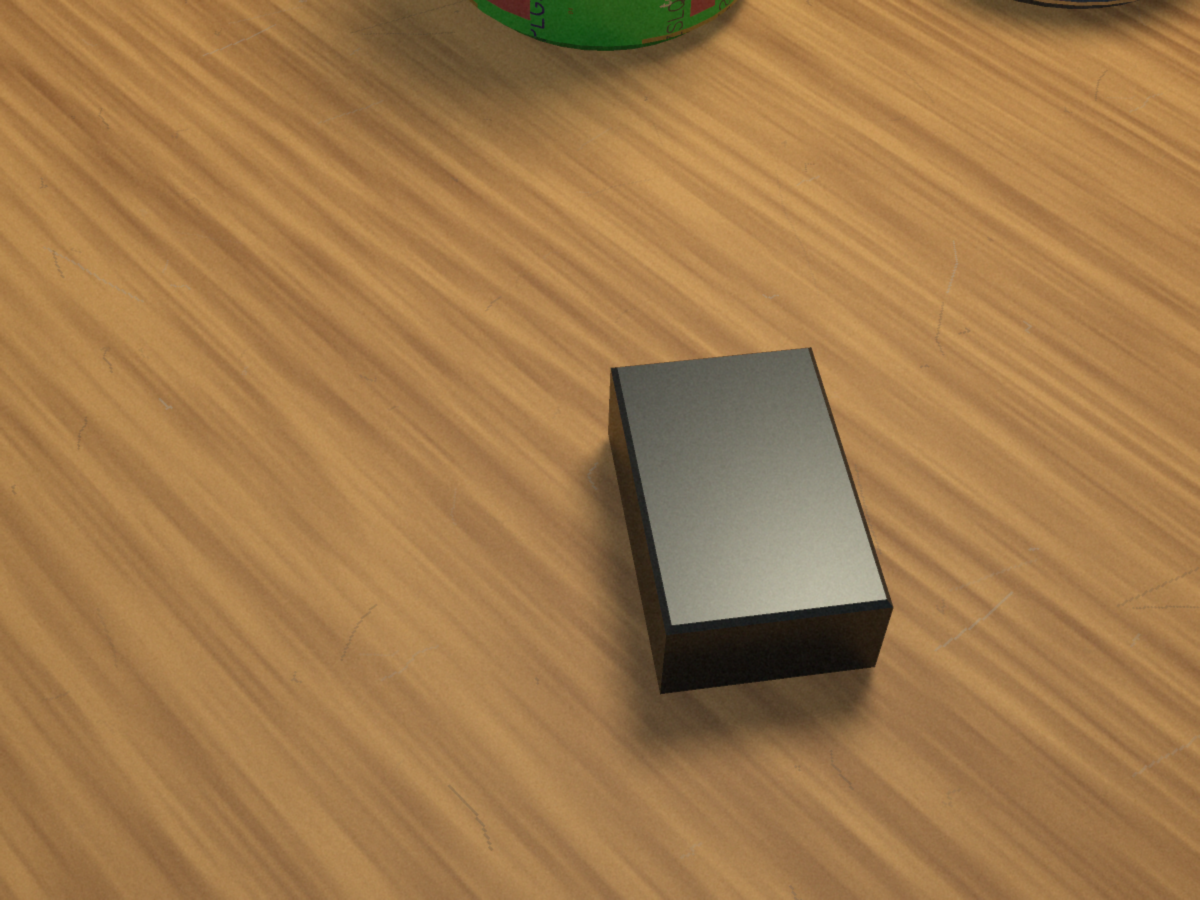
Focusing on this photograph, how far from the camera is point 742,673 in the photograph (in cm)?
27.2

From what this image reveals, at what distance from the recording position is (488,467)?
1.000 ft

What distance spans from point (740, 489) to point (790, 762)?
0.156ft

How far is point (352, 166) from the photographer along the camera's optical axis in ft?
1.172

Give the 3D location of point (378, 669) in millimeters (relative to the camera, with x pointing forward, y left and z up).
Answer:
(277, 39, -39)

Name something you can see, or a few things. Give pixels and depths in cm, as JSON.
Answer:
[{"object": "block", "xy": [744, 521], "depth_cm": 27.1}]

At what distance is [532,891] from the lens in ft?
0.827

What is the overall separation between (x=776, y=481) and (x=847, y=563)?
0.067 feet

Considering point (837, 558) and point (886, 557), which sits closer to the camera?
point (837, 558)

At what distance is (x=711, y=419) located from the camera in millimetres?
285

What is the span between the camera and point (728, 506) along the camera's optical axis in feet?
0.895

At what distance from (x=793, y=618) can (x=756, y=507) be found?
23 millimetres

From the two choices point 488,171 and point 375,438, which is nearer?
point 375,438

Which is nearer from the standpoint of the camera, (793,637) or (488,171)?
(793,637)

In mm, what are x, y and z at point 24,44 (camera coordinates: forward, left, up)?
(382, 140, 99)

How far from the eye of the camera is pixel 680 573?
0.264 m

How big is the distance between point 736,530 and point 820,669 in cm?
2.9

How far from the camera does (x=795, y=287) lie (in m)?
0.336
